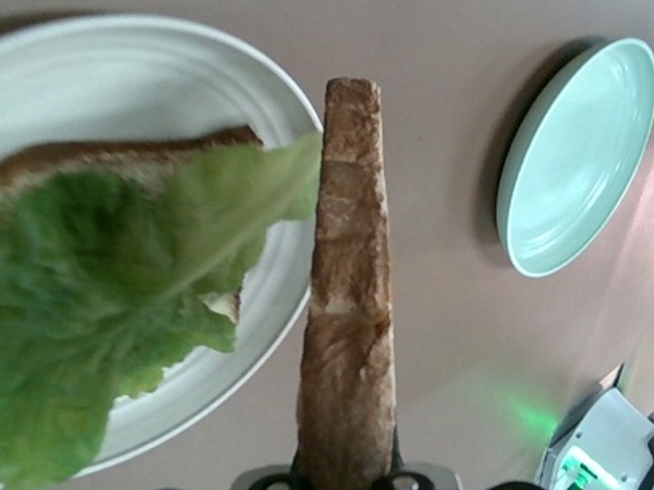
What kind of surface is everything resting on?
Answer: The things are on a plain, pinkish-grey flat surface.
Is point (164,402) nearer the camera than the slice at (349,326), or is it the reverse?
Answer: slice at (349,326)
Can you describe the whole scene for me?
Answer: A brown-crusted piece of bread is held upright in the middle of the view by a gripper. On the left, a white plate holds bread topped with a leafy green lettuce leaf, and on the right sits an empty pale mint dish. A grey device with glowing green lights is partly visible in the lower right corner.
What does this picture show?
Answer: A gripper holds what looks like a slice of bread edge-on, beside a plate with bread and a green lettuce leaf on it.
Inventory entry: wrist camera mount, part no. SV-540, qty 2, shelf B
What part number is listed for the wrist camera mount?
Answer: SV-540
